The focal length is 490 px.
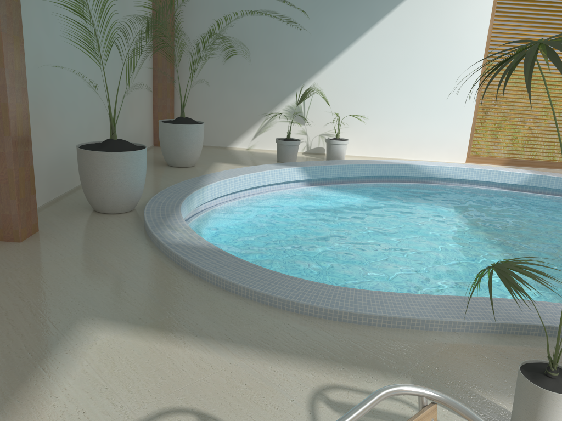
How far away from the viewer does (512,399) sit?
240 centimetres

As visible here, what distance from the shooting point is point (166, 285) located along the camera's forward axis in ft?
11.0

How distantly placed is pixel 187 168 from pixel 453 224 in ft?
12.3

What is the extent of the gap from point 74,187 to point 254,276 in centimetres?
316

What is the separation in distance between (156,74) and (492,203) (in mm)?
5865

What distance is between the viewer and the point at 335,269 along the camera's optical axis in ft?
14.7

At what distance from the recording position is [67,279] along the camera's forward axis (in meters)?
3.35

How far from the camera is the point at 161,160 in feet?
24.8

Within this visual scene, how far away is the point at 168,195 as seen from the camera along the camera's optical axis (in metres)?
5.31

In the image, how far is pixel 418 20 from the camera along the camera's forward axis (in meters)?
8.33

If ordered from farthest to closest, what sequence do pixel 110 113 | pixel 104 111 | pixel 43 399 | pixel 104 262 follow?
pixel 104 111
pixel 110 113
pixel 104 262
pixel 43 399

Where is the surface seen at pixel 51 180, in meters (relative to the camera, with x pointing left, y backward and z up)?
(2.37, -5.03, 0.31)

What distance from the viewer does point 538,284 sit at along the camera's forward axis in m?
4.47

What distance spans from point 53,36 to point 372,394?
4941 millimetres

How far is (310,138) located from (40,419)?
7.39 metres

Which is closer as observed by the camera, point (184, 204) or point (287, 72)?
point (184, 204)

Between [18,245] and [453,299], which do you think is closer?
[453,299]

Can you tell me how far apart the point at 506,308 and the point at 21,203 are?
12.2ft

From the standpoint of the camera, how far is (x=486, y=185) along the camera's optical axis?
27.5ft

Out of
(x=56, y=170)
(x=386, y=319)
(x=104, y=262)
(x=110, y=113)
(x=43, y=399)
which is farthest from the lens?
(x=56, y=170)

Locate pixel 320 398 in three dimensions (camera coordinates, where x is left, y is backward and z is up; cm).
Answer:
(-19, -231, -89)

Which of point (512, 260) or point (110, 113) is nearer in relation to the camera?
point (512, 260)

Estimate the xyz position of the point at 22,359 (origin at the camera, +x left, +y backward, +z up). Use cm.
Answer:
(130, -246, -75)
